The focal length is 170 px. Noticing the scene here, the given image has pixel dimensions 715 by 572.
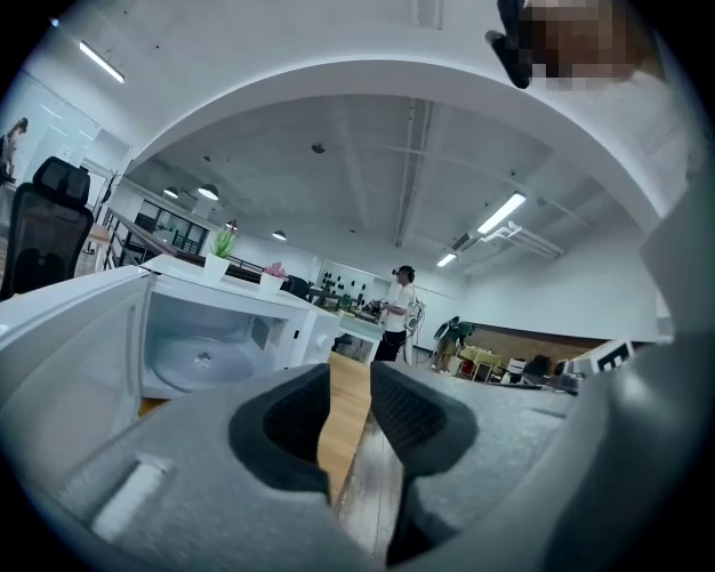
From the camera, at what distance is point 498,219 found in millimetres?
2110

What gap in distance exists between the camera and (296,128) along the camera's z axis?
6.587 feet

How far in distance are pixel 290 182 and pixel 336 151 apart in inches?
60.92

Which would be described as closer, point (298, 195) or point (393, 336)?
point (393, 336)

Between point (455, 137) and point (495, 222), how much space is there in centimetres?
141.0

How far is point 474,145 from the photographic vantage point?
5.278ft

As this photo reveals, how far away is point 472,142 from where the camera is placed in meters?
1.581

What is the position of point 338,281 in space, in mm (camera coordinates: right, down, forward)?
(-555, -134, 5026)

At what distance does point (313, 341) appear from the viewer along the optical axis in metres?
0.412

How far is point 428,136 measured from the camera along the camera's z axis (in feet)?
5.721

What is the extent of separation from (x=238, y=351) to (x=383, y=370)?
0.538m

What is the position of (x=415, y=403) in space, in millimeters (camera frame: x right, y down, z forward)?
(28, 57, 73)

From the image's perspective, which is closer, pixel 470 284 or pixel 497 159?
pixel 497 159

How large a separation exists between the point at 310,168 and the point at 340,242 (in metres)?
2.436

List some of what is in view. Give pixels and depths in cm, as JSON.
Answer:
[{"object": "plate", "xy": [201, 360], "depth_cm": 31.9}]

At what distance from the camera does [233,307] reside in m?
0.278

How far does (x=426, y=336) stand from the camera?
4.931 metres

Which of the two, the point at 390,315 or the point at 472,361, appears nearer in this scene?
the point at 390,315
